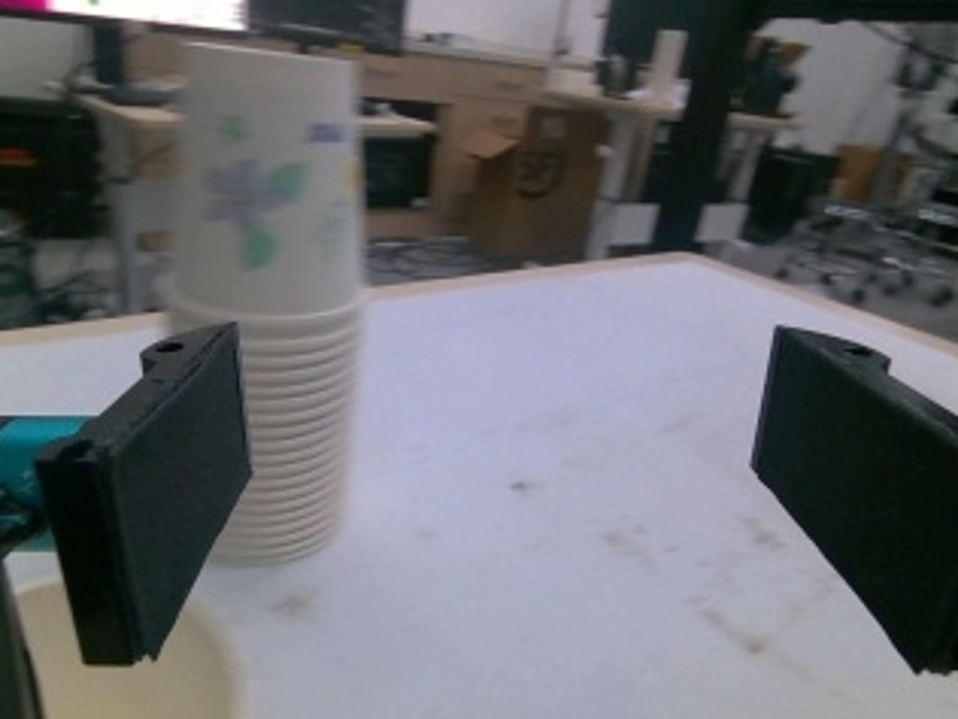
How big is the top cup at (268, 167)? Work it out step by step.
Physical size ≈ 7.7 cm
Edge pixels: (268, 53), (268, 313)
Size in the image = 313 − 53 = 260 px
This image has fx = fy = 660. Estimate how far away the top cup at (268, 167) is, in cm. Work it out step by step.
Depth = focal length × physical size / size in the image = 660 × 7.7 / 260 = 19.5 cm
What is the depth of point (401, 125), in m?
1.696
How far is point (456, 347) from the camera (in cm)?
46.5
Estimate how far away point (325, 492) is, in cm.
26.1
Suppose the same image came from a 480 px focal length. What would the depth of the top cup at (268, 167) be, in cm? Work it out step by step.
Depth = focal length × physical size / size in the image = 480 × 7.7 / 260 = 14.2 cm
